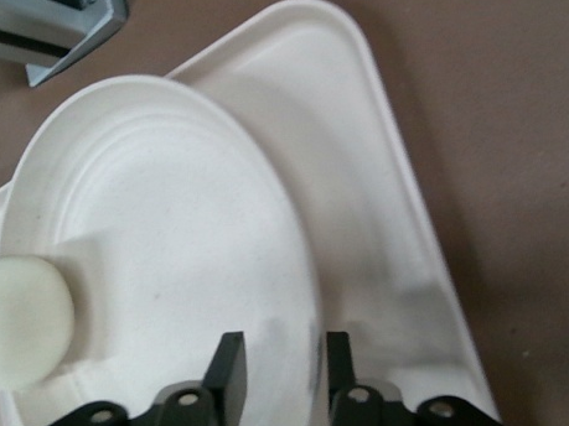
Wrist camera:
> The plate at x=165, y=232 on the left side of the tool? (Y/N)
Y
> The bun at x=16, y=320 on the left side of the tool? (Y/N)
Y
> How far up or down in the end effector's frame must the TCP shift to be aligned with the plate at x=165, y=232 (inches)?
up 1.2 in
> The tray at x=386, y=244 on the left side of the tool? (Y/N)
N
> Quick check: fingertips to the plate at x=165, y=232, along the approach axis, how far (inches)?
approx. 2.4 in
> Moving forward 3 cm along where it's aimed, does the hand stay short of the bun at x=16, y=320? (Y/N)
Y
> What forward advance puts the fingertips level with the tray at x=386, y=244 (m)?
approx. 0.015 m
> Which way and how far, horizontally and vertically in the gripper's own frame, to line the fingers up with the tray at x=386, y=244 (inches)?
right 1.4 in and up 1.4 in
